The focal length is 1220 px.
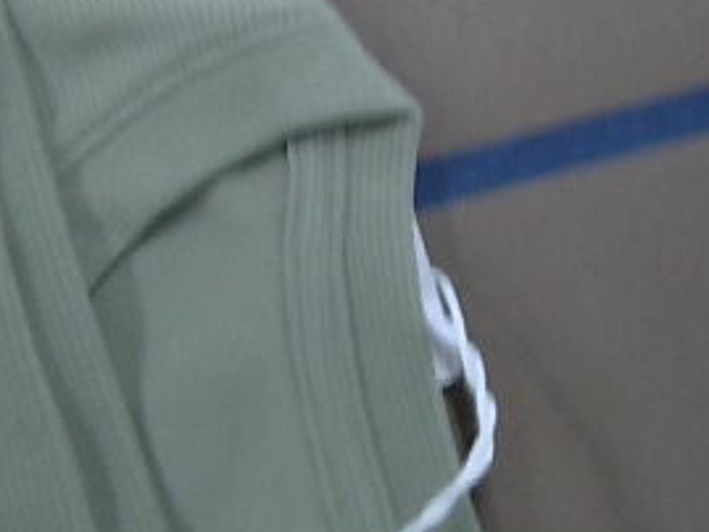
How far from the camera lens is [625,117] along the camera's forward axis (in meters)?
0.236

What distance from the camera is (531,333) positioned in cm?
23.0

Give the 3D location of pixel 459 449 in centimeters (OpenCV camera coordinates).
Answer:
(1.9, 3.4, 22.6)

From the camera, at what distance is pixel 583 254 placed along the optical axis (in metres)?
0.232

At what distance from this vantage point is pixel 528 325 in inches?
9.05

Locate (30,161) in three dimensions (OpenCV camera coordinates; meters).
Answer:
(-0.061, -0.020, 0.228)

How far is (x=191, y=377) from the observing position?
0.226 metres

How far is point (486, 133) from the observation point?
0.234 m

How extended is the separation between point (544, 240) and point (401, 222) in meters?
0.028

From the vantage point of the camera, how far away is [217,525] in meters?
0.223

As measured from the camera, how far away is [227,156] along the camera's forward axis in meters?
0.228

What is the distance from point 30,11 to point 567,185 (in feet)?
0.357

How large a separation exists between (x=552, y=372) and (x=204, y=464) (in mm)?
66

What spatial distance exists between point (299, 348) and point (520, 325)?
0.042 meters

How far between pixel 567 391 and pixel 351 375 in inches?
1.59

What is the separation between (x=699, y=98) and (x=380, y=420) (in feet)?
0.290

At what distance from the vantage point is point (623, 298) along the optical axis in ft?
0.759

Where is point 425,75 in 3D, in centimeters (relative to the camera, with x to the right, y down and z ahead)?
(1.4, -3.7, 23.5)
